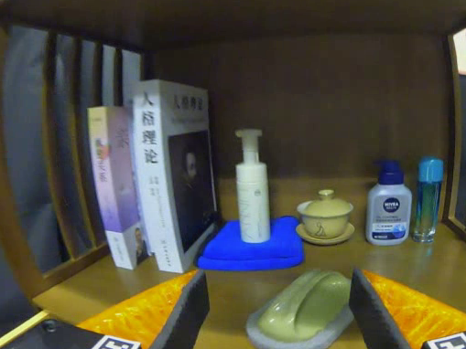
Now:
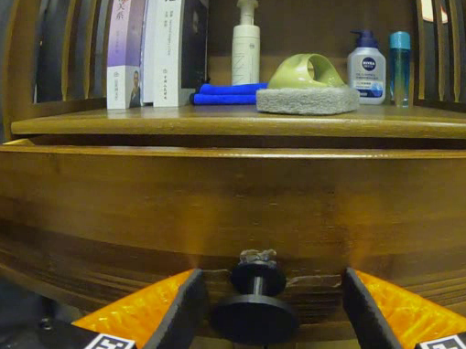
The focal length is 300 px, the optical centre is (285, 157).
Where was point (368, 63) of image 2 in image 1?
[390, 204]
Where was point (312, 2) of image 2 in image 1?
[329, 108]
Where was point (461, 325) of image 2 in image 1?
on the gripper
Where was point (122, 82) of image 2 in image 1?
[123, 246]
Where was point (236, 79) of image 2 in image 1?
[244, 229]
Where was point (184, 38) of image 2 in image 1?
[178, 199]
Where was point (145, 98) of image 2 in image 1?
[151, 250]
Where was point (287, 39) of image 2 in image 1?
[300, 161]
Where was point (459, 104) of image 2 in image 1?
out of view
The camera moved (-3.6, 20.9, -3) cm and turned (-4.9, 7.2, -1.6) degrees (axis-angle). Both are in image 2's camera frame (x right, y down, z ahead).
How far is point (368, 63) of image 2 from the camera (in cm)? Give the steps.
In image 1: (390, 204)
Lens distortion: too large to triangulate
Estimated depth ≈ 43.2 cm
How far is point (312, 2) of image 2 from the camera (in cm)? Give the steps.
In image 1: (329, 108)
Lens distortion: too large to triangulate
Estimated depth ≈ 49.5 cm
